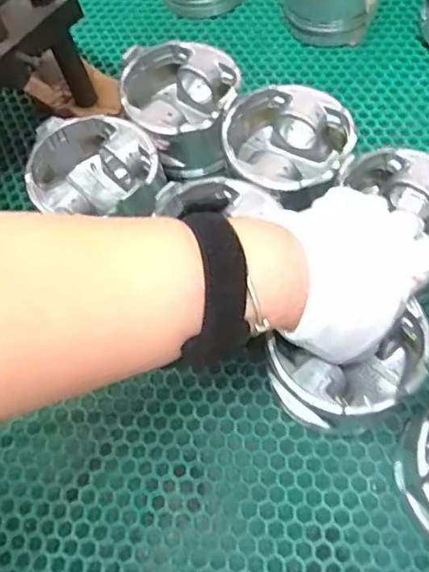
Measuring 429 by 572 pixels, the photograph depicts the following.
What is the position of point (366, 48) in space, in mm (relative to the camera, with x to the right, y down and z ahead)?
(157, -245, 549)

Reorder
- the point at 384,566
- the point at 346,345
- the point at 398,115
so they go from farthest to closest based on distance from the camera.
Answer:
the point at 398,115 → the point at 384,566 → the point at 346,345

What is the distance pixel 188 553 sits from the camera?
0.374 m

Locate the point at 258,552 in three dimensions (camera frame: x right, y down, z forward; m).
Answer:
(0.029, 0.171, 0.371)

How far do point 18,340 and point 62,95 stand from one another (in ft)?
1.355

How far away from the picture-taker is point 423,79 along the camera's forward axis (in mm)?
526

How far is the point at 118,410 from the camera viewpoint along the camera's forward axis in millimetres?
420

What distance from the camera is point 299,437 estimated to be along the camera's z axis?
1.300 feet

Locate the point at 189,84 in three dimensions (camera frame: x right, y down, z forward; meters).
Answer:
(-0.022, -0.178, 0.481)

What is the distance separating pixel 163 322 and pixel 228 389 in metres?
0.186

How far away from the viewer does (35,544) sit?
1.282ft

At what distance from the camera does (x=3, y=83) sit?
440 millimetres

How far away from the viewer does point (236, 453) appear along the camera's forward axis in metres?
0.397

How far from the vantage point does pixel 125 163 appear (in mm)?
433

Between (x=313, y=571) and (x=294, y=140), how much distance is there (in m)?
0.316

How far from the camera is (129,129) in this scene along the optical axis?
435mm

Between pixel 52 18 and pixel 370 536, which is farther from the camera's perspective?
pixel 52 18

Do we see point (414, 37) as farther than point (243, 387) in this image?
Yes

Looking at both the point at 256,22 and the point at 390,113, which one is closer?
the point at 390,113

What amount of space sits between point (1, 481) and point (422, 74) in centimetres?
51.1

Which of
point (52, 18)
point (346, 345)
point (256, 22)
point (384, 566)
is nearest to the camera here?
point (346, 345)

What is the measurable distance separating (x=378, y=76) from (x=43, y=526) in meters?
0.483

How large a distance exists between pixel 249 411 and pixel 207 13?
1.399ft
